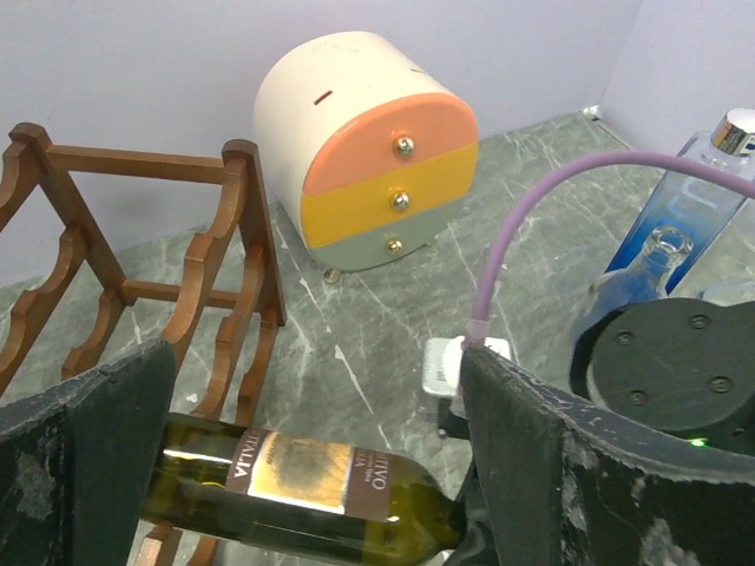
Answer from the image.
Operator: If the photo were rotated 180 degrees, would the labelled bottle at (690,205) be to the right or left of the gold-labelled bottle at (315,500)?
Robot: left
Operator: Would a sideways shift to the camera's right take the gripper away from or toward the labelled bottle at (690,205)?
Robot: toward
